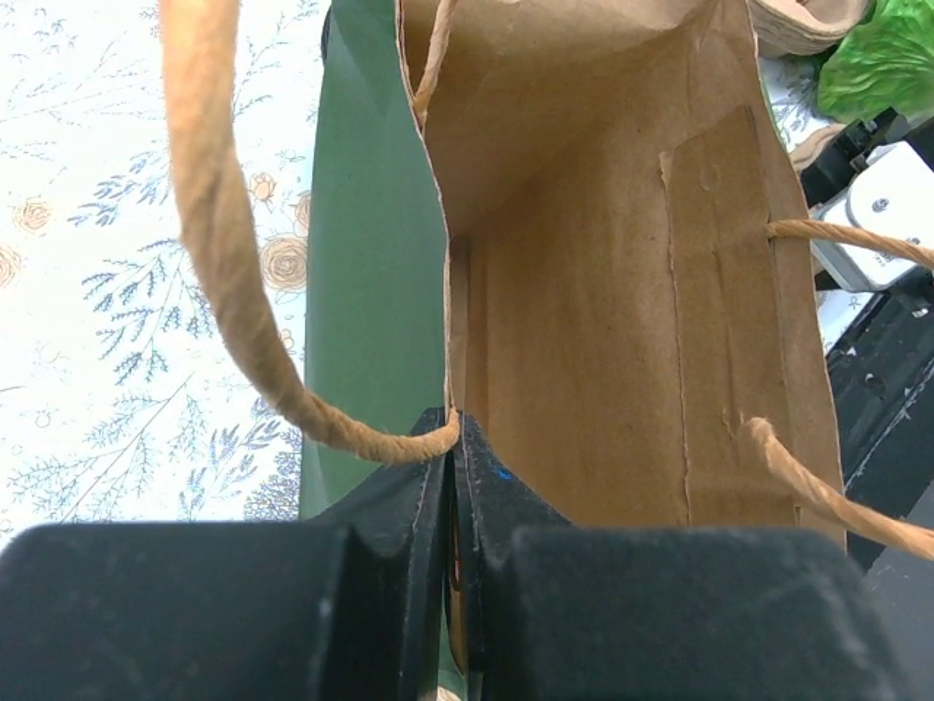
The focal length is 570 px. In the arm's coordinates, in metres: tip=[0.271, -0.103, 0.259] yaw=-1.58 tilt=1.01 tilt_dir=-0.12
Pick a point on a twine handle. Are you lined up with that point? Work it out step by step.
Twine handle: pixel (219, 249)
Going straight down, the gripper lands at: (393, 426)
Gap right in the picture ≈ -0.038 m
Gap up in the picture ≈ 0.017 m
Picture right, in the arm's axes = (cos(yaw), sin(yaw)) = (cos(-1.58), sin(-1.58)) = (-0.009, -1.000)
Picture up, in the arm's axes = (-sin(yaw), cos(yaw)) = (1.000, -0.009)
Move = gap right * picture right + gap up * picture up = -0.038 * (-0.009, -1.000) + 0.017 * (1.000, -0.009) = (0.017, 0.038) m
New position = tip + move = (0.271, -0.103) + (0.017, 0.038) = (0.288, -0.065) m
Length of the move = sqrt(0.017^2 + 0.038^2) = 0.042 m
Lined up (within 0.02 m)? 0.042 >= 0.02, so no
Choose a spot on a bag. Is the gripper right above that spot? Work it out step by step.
Bag: pixel (613, 292)
Going straight down, the gripper lands at: (393, 426)
Gap right in the picture ≈ 0.077 m
Gap up in the picture ≈ 0.055 m
Picture right, in the arm's axes = (cos(yaw), sin(yaw)) = (cos(-1.58), sin(-1.58)) = (-0.009, -1.000)
Picture up, in the arm's axes = (-sin(yaw), cos(yaw)) = (1.000, -0.009)
Move = gap right * picture right + gap up * picture up = 0.077 * (-0.009, -1.000) + 0.055 * (1.000, -0.009) = (0.054, -0.077) m
New position = tip + move = (0.271, -0.103) + (0.054, -0.077) = (0.325, -0.180) m
Length of the move = sqrt(0.054^2 + (-0.077)^2) = 0.094 m
Lined up (within 0.02 m)? 0.094 >= 0.02, so no
